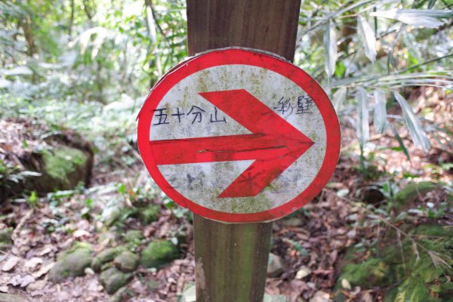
Is the bamboo leaf at pixel (416,16) more than 0.07 meters in width? No.
The bamboo leaf at pixel (416,16) and the mossy rock at pixel (59,167): which is further from the camera? Answer in a sentence. Comparing how far the bamboo leaf at pixel (416,16) and the mossy rock at pixel (59,167) are from the camera, the farther is the mossy rock.
